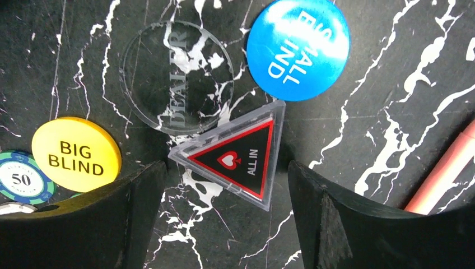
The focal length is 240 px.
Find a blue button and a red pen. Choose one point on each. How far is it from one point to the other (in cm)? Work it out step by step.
Blue button: at (297, 50), depth ≈ 11.7 cm
Red pen: at (459, 154), depth ≈ 13.9 cm
Offset in the image plane ≈ 11.2 cm
Depth offset = 13.9 - 11.7 = 2.2 cm
Distance = √(offset in the image plane² + depth offset²) = √(11.2² + 2.2²) = 11.4 cm
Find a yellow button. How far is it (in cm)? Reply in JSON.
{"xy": [74, 148], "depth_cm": 14.2}
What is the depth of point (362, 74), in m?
0.128
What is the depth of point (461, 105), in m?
0.135
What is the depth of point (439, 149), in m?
0.147
